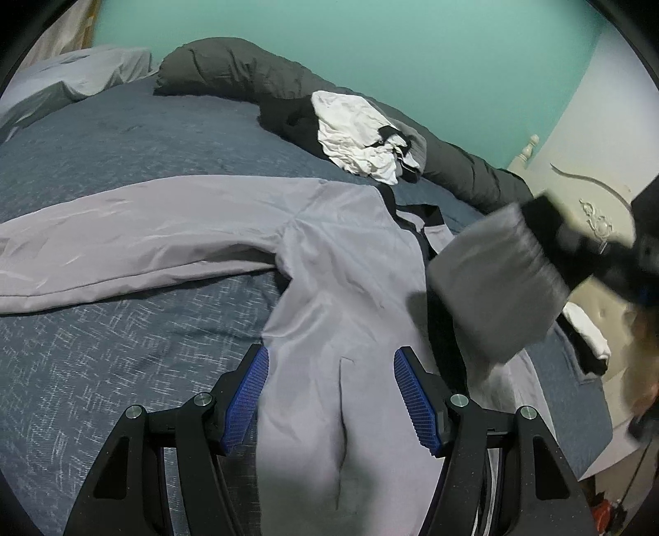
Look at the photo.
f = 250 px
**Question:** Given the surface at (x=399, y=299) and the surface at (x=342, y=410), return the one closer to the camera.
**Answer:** the surface at (x=342, y=410)

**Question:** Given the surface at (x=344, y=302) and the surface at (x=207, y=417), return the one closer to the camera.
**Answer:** the surface at (x=207, y=417)

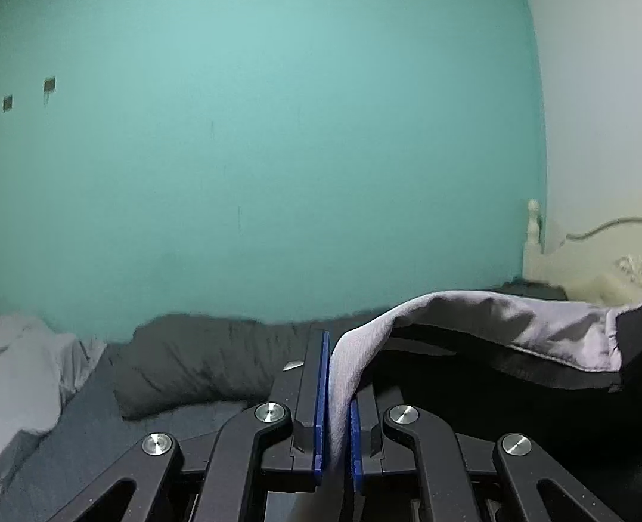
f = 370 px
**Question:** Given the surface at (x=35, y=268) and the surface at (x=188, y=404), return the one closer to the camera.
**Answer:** the surface at (x=188, y=404)

